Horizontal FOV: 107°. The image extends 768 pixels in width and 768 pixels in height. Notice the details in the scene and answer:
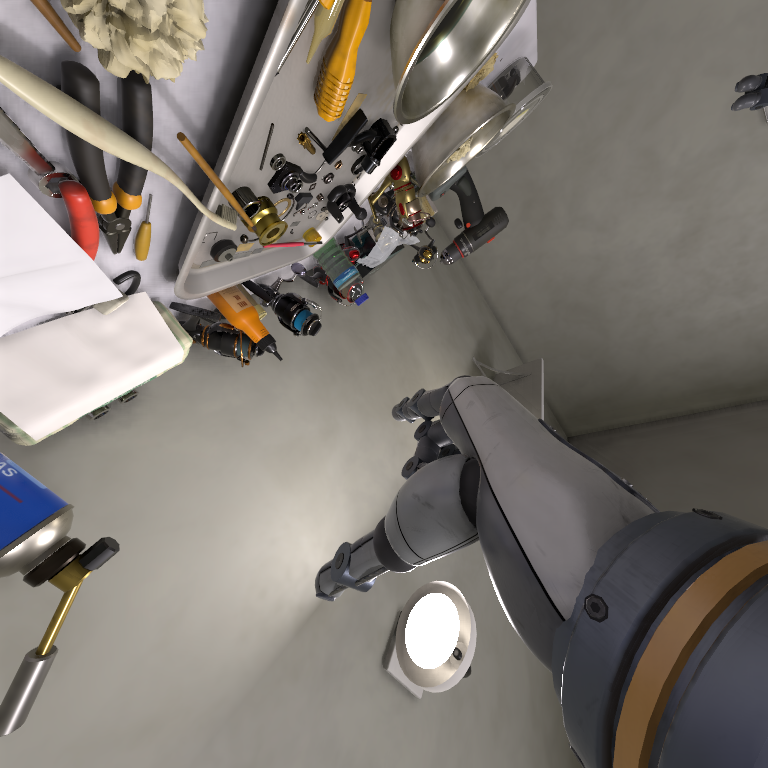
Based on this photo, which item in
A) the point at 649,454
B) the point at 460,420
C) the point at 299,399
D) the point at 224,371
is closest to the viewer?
the point at 460,420

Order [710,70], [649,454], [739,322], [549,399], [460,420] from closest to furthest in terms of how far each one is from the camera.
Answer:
[460,420]
[710,70]
[739,322]
[649,454]
[549,399]

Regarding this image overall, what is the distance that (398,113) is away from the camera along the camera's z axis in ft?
0.845

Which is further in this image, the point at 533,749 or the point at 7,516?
the point at 533,749

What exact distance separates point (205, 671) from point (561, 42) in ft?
7.195

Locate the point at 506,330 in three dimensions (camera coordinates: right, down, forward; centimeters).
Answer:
(82.7, -36.1, 190.7)

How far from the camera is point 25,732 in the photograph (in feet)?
0.919

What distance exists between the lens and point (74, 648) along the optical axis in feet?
1.037

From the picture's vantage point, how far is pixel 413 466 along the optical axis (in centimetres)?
16.2

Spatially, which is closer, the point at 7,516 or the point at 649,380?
the point at 7,516

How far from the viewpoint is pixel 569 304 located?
167.3cm

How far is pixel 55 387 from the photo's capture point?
0.272 meters

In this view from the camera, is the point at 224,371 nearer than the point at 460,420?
No

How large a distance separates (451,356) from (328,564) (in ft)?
3.779

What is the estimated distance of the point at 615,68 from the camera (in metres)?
1.148

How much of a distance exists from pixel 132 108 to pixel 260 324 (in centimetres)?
32.4

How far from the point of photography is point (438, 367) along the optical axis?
3.657ft

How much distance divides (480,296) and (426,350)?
3.127 feet

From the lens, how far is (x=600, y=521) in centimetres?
6.2

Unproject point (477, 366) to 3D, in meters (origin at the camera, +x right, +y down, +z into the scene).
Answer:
(0.459, -0.086, 1.386)

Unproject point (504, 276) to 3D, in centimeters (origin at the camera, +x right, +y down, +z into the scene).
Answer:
(73.9, -65.9, 173.2)

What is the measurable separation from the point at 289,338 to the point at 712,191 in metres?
1.879

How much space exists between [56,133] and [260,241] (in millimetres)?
188
